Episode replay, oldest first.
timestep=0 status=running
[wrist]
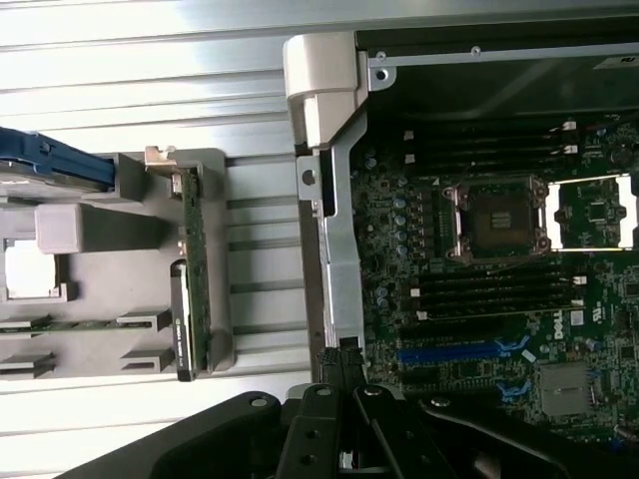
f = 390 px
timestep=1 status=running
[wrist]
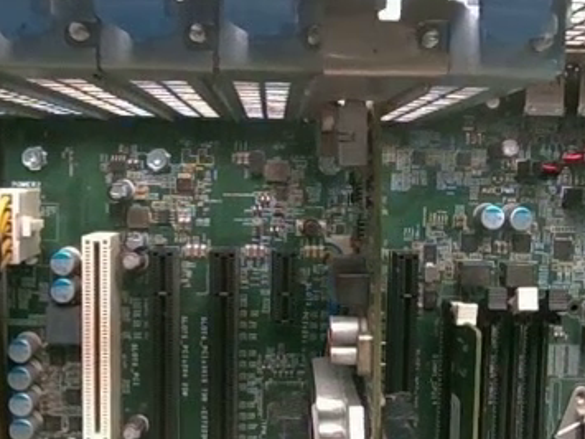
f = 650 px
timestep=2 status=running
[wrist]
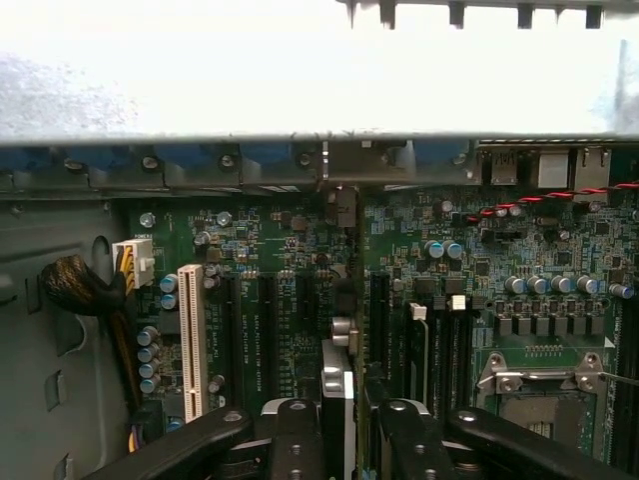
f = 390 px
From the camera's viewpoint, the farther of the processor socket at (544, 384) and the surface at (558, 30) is the processor socket at (544, 384).
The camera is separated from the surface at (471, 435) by 92mm.
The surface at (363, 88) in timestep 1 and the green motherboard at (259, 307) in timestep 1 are 113mm apart.
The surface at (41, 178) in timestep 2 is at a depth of 103mm.
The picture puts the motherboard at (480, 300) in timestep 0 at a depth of 352mm.
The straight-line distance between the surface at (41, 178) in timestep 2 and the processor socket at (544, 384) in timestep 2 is 256mm.
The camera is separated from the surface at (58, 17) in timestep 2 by 60mm.
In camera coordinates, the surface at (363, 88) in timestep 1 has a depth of 132mm.
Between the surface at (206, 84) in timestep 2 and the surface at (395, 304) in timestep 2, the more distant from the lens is the surface at (395, 304) in timestep 2.
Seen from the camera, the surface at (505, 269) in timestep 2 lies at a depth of 218mm.
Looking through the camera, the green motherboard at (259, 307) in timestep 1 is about 226mm away.
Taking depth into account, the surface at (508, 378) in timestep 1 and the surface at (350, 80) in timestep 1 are 149mm apart.
